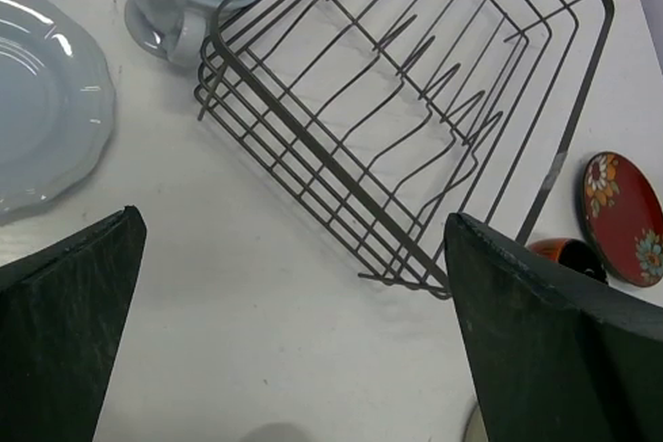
1. Are the gripper's fingertips right or left of the rack @ 388,80 from this viewpoint?
left
2. Is advancing the gripper 50 centimeters too little to take its fingertips up to the rack @ 388,80?
no
